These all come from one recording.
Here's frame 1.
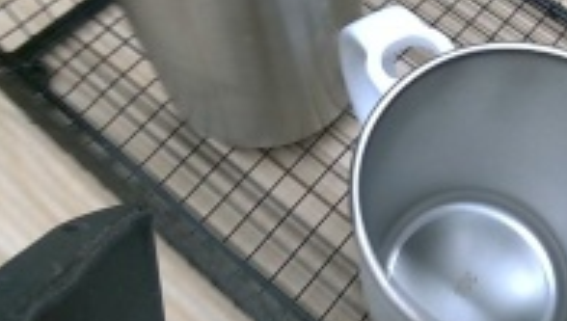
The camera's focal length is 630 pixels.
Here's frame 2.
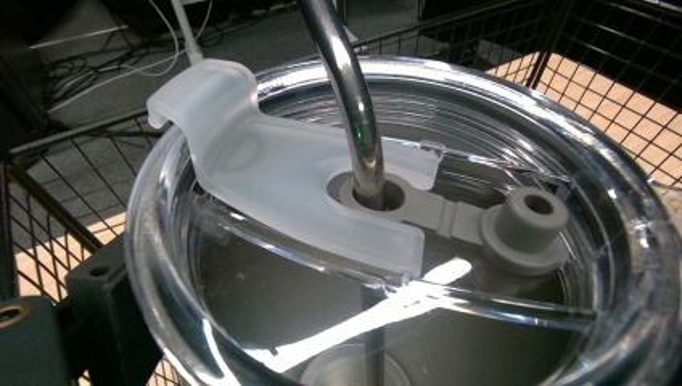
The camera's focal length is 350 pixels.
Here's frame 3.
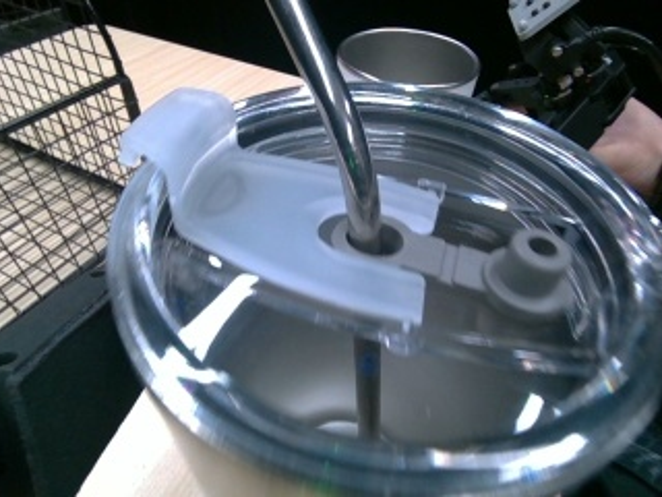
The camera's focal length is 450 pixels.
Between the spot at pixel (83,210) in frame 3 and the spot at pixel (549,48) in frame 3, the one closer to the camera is the spot at pixel (549,48) in frame 3.
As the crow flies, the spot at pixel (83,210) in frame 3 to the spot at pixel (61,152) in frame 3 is 8.2 centimeters.
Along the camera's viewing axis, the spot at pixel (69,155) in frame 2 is 140.4 centimeters out.
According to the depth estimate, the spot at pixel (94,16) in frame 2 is 187.8 centimeters from the camera.
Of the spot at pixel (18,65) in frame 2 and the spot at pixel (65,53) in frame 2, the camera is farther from the spot at pixel (65,53) in frame 2.
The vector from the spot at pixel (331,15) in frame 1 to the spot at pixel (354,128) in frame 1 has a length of 8.1 centimeters.
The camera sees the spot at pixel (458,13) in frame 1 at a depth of 31.0 centimeters.
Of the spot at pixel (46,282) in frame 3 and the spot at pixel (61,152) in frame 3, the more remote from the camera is the spot at pixel (61,152) in frame 3.
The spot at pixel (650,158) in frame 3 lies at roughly 30.5 centimeters from the camera.
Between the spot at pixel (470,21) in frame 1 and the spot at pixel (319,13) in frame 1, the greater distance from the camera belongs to the spot at pixel (470,21) in frame 1.
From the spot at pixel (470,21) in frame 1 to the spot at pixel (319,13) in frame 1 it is 12.7 centimeters.
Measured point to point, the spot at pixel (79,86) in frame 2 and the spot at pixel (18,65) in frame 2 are 26.6 centimeters apart.
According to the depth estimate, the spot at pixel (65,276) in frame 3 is 27.0 centimeters from the camera.
